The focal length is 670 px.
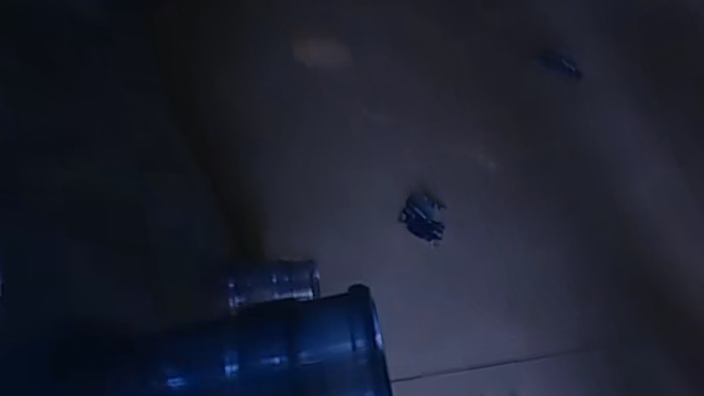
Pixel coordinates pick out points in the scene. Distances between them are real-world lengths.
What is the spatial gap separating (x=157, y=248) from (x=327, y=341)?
55.5cm

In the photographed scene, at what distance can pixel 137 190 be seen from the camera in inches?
28.34

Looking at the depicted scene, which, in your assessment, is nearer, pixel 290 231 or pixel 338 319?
pixel 338 319

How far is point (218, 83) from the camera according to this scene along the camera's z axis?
1007 mm

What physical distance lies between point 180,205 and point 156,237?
44mm

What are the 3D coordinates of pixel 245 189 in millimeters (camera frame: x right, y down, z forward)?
(-174, -13, 1128)

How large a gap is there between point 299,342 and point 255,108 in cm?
85.2

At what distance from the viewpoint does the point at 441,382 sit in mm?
900

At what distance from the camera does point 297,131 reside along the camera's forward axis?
108.7cm

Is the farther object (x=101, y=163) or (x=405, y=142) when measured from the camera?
(x=405, y=142)

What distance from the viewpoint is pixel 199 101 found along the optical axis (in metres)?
1.067

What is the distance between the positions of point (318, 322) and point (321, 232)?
38.99 inches

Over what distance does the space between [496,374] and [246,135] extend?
53.7 centimetres

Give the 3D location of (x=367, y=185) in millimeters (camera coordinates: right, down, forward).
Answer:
(28, -23, 1197)

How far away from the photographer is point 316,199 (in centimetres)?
117.3

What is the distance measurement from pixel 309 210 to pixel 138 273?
18.97 inches

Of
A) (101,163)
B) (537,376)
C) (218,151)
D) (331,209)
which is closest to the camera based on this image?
(101,163)

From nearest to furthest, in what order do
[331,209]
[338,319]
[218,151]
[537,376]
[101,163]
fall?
[338,319] < [101,163] < [537,376] < [218,151] < [331,209]

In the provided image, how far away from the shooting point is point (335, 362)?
0.217 meters

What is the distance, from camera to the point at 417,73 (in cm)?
109.9

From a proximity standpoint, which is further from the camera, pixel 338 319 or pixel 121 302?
pixel 121 302

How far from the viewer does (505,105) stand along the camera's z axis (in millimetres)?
1163

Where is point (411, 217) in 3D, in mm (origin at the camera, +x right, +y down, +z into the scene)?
(95, 30, 1061)
